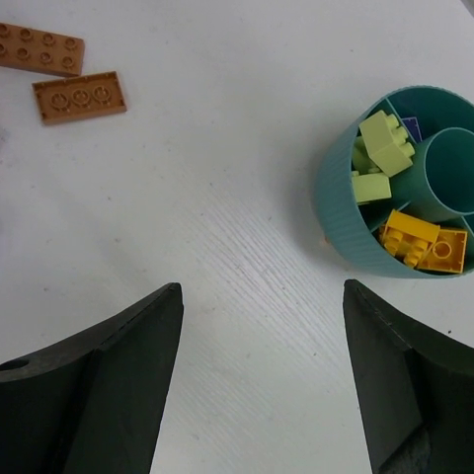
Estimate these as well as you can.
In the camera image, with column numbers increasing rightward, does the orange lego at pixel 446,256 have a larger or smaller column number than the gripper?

larger

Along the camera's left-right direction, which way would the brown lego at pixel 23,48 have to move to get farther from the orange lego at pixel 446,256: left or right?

left

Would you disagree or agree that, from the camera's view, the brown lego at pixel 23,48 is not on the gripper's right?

agree

